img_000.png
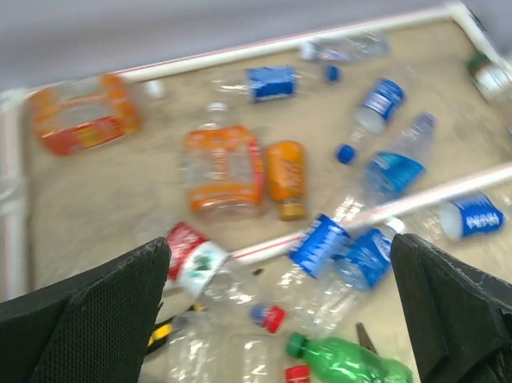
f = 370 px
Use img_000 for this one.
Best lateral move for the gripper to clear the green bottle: left.
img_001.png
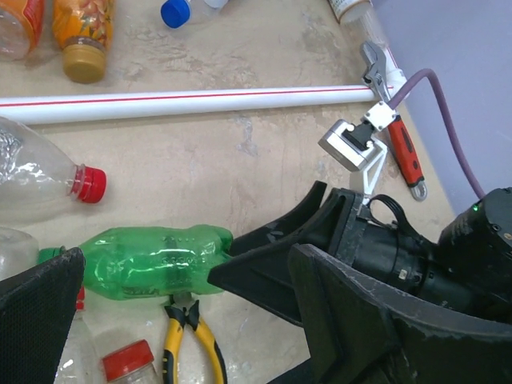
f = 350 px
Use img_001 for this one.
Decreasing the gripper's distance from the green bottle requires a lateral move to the left.
